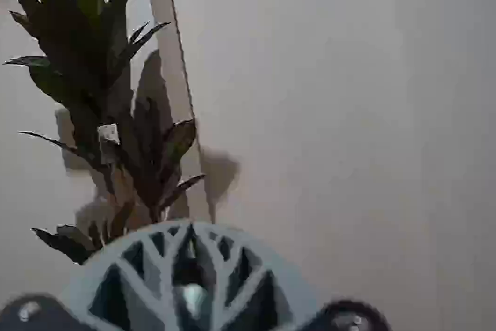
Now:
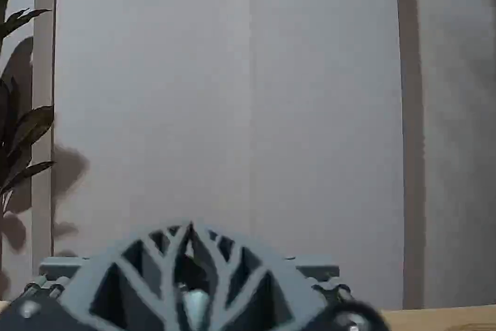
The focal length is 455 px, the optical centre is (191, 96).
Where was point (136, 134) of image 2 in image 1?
[284, 128]
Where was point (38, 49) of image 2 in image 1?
[166, 63]
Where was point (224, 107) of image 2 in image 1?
[378, 85]
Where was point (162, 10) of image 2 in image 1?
out of view
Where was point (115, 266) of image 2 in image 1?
on the gripper
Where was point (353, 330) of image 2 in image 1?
on the gripper
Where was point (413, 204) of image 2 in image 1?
out of view
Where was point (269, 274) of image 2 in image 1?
on the gripper
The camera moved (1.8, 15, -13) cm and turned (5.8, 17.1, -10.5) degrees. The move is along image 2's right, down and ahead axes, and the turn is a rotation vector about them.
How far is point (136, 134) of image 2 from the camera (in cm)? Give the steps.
Same point in image 1: (284, 128)
Lens distortion: small
Without the rotation = (284, 128) rotated by (-5.8, -17.1, 10.5) degrees = (136, 178)
Shift in y = 178 − 134 = 44 px
Pixels from centre = 178 − 96 = 82 px
Depth = (focal length × move down − pixels from centre × move ahead) ÷ shift = (455 × 15 − 82 × (-13)) ÷ 44 = (6825 − (-1066)) ÷ 44 = 7891 ÷ 44 = 179.3 cm
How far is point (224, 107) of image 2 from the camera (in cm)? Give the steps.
Same point in image 1: (378, 85)
Lens distortion: small
Without the rotation = (378, 85) rotated by (-5.8, -17.1, 10.5) degrees = (229, 150)
Shift in y = 150 − 107 = 43 px
Pixels from centre = 150 − 96 = 54 px
Depth = (focal length × move down − pixels from centre × move ahead) ÷ shift = (455 × 15 − 54 × (-13)) ÷ 43 = (6825 − (-702)) ÷ 43 = 7527 ÷ 43 = 175.0 cm
